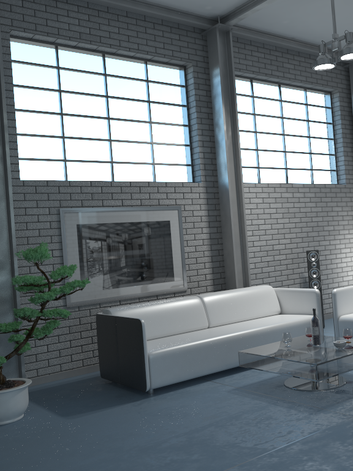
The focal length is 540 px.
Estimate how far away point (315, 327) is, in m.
4.653
